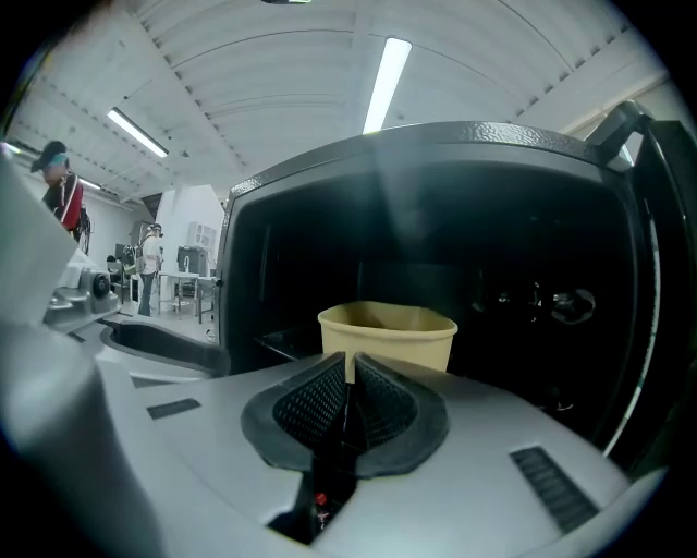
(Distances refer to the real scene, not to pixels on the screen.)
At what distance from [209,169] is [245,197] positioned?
3989 millimetres

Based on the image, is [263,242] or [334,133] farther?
[334,133]

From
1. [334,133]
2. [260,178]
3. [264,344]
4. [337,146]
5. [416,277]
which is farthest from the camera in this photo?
[334,133]

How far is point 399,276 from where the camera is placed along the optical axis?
357mm

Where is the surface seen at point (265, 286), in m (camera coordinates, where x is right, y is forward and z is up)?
(-0.095, 0.174, -0.013)

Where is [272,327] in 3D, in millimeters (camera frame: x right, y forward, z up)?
(-94, 186, -65)

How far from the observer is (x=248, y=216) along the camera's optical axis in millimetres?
139

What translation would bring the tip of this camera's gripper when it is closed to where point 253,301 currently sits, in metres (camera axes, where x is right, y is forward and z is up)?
(-0.097, 0.056, 0.024)

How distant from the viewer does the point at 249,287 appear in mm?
159

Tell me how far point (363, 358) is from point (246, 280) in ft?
0.451

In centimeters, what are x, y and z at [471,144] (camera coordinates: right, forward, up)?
(5.6, 5.3, 6.0)

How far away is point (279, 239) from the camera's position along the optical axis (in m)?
0.184

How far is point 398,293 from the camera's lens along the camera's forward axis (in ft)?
1.180

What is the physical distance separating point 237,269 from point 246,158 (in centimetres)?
329.0

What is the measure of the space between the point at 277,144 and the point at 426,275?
2.759 meters

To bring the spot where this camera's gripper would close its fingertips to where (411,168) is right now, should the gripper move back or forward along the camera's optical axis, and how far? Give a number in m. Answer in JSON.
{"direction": "back", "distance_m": 0.038}

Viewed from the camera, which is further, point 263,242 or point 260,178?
point 263,242

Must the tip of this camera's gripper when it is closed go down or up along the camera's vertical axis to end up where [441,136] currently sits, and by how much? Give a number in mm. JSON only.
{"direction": "up", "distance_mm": 119}

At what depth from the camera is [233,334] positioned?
0.143m

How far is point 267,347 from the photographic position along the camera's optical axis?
153 mm

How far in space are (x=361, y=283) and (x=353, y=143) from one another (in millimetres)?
331

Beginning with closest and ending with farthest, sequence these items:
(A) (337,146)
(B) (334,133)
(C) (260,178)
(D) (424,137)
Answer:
(D) (424,137) → (A) (337,146) → (C) (260,178) → (B) (334,133)

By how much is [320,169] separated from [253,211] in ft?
0.276

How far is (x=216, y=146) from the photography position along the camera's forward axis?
1.693 meters

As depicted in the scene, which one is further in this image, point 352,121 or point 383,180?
point 352,121

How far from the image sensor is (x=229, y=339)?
0.139 m

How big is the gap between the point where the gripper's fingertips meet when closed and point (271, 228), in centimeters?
14.3
